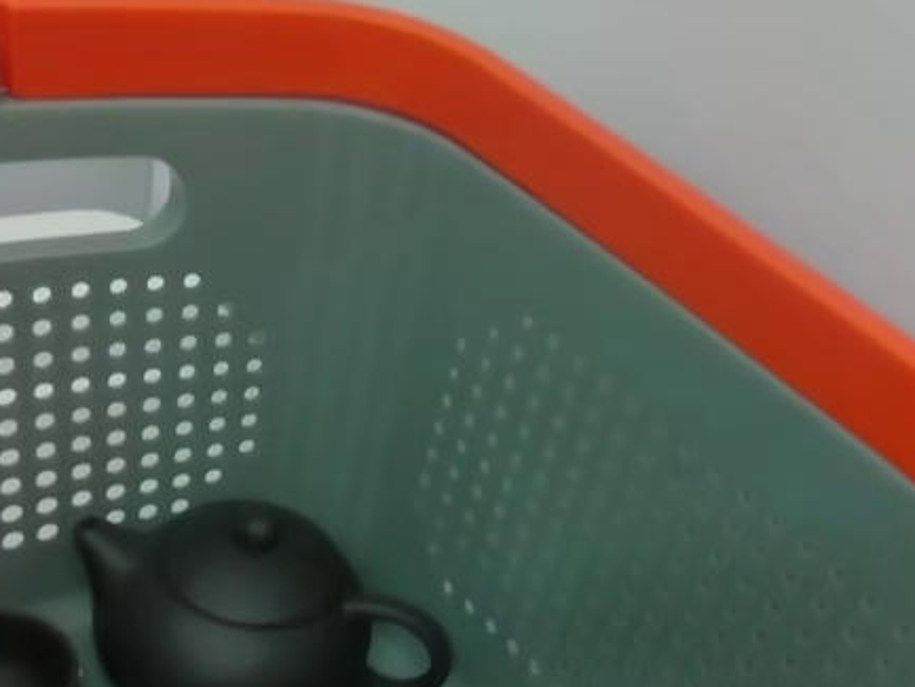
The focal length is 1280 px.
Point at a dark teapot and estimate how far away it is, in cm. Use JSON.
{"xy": [233, 614], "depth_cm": 39.3}
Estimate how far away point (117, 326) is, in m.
0.38
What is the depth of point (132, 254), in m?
0.37
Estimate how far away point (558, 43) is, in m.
0.44
